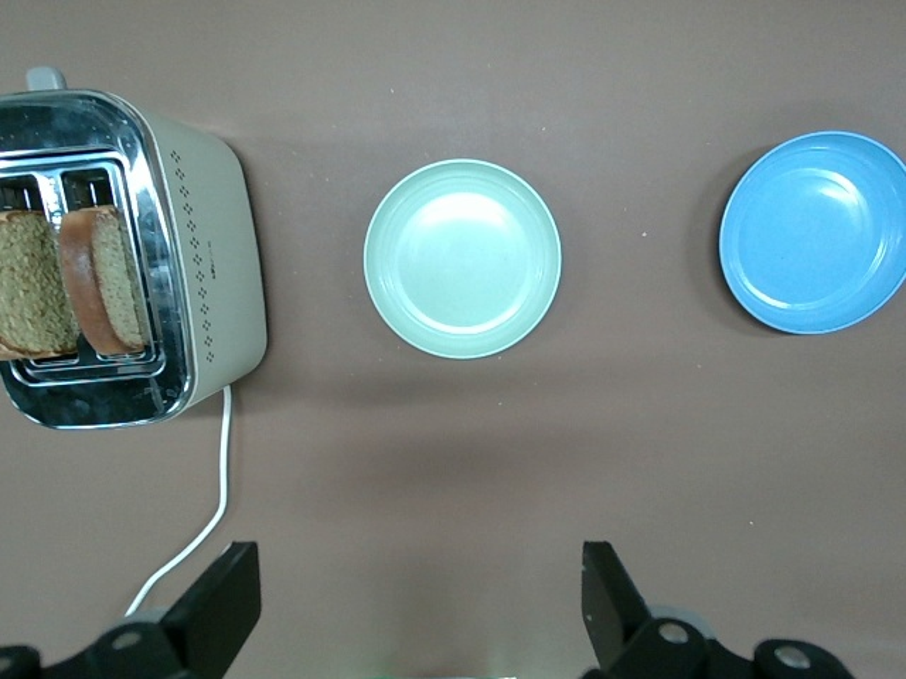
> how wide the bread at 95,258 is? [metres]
Maybe 0.048 metres.
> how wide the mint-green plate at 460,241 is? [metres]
Maybe 0.198 metres.
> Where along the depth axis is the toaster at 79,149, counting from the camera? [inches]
15.2 inches from the camera.
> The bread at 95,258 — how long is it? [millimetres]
It's about 99 millimetres long.
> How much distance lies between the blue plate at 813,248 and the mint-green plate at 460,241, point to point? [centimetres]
That's roughly 36.4 centimetres.
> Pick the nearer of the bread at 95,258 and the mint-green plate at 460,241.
The closer one is the bread.
